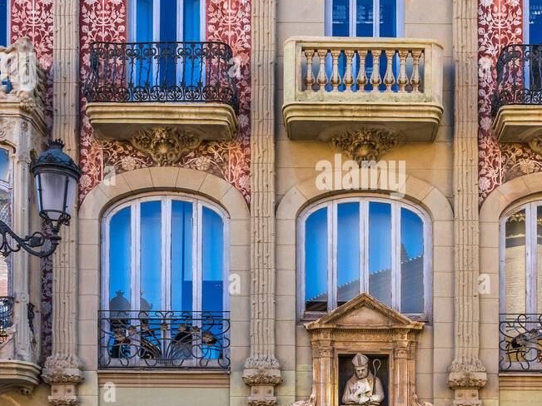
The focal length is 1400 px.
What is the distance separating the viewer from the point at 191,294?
68.9ft

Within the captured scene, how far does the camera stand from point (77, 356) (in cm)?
2070

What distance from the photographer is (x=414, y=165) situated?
21020 millimetres

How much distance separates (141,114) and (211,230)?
207 centimetres

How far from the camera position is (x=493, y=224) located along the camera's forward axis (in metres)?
20.8

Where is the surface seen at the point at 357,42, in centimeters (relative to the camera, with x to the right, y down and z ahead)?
(128, -236, 2058)

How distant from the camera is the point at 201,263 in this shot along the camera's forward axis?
2109cm

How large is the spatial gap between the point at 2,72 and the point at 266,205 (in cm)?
434

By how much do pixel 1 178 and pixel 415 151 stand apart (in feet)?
20.2

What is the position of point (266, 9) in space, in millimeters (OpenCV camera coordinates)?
(-74, -2949, 21341)

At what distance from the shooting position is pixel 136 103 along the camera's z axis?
67.9ft

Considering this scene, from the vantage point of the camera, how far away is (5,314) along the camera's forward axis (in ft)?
66.5

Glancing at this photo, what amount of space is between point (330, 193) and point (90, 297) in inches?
153

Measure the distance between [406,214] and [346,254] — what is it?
3.62ft

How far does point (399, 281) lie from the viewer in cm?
2094

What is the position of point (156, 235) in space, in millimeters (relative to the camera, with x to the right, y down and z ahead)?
(-1734, 498, 21276)

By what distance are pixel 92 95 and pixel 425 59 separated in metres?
5.01

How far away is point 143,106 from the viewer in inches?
812
